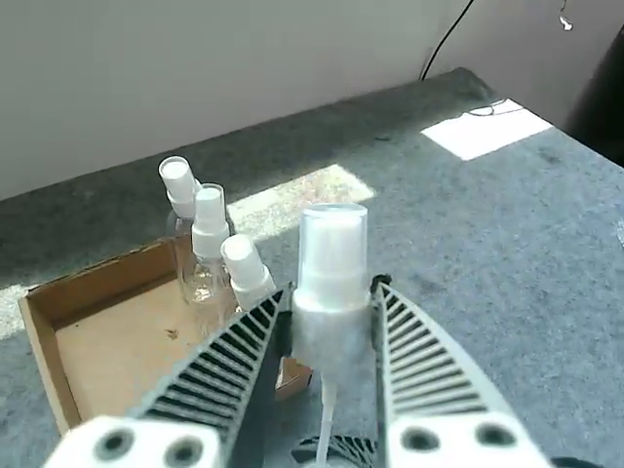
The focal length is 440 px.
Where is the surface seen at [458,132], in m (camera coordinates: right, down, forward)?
(0.194, -0.133, 0.580)

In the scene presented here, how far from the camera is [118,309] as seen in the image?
1.156 feet

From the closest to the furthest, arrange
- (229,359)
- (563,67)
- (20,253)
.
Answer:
(229,359)
(20,253)
(563,67)

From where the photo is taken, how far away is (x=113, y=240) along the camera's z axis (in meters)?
0.403

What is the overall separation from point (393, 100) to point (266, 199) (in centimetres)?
27.5

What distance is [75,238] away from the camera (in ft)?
1.315

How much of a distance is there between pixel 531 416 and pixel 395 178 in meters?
0.272

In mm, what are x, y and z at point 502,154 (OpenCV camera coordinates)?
(240, -98, 554)

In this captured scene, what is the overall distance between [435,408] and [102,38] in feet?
1.368

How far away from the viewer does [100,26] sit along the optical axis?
0.378 metres

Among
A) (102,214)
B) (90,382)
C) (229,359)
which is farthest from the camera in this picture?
(102,214)

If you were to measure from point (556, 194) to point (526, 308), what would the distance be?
0.184m

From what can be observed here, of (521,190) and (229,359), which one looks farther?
(521,190)

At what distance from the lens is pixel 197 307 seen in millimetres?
353

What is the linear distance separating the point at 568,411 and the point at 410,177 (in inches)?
10.82

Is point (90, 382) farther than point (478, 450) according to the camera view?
Yes

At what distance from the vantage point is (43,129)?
405 mm

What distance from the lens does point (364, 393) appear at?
1.065ft

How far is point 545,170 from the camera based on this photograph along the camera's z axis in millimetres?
539

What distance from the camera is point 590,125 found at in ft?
3.549

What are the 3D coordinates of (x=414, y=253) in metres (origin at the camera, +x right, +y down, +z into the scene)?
(0.100, 0.020, 0.424)

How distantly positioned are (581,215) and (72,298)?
507 millimetres

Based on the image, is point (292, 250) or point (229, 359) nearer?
point (229, 359)
